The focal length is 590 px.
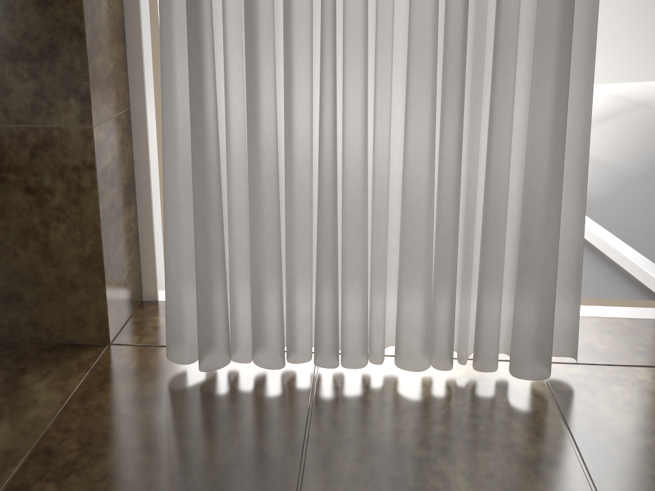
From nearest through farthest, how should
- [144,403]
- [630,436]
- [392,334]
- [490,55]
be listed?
[490,55], [630,436], [144,403], [392,334]

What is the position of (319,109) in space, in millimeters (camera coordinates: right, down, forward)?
(-11, -178, 772)

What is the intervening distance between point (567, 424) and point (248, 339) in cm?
44

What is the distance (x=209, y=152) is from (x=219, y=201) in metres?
0.07

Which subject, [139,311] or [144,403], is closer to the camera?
[144,403]

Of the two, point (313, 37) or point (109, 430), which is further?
point (109, 430)

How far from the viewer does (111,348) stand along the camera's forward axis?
39.1 inches

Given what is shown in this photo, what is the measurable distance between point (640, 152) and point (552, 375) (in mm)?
517

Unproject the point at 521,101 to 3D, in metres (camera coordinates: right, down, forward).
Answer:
(0.26, -0.19, 0.78)

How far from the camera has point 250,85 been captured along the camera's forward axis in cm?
75

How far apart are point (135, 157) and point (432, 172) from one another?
53 centimetres

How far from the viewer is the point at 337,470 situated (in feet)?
2.54

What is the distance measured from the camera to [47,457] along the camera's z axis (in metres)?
0.79

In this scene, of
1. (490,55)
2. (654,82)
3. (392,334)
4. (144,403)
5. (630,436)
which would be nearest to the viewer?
(490,55)

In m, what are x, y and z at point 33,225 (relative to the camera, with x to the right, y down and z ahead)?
(-0.45, -0.03, 0.93)

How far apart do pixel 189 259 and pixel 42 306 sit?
291 mm

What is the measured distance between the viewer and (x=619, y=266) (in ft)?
4.30

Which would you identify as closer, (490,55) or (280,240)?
(490,55)

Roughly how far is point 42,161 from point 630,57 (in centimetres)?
110

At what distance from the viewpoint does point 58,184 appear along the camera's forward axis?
897 mm

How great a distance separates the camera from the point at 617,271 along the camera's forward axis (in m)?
1.29

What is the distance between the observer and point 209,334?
89cm

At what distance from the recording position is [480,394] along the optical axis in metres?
0.89
